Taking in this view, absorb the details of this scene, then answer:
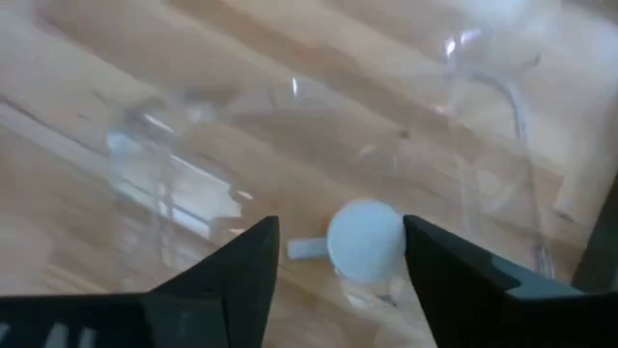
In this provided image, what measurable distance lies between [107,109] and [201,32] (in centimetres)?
6.7

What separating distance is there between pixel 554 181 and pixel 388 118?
4.06 inches

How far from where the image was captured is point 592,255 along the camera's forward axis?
0.174 m

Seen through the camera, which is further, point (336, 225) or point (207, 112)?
point (207, 112)

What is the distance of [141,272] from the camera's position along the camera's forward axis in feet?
0.533

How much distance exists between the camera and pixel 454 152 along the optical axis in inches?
6.96

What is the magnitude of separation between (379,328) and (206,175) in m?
0.124

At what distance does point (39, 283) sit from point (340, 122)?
179 millimetres

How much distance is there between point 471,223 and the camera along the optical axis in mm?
173

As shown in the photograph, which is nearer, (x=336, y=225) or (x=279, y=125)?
(x=336, y=225)

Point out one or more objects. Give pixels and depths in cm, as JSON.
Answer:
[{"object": "white cap", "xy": [366, 243], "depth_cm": 10.1}]

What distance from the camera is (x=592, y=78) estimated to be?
0.609 feet

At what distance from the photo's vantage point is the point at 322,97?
17.6 cm

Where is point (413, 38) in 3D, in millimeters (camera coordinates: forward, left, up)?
(182, -58, 79)

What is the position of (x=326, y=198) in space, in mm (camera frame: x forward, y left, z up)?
(170, -6, -14)

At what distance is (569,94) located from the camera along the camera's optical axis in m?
0.184

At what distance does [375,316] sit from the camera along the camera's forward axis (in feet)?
0.545
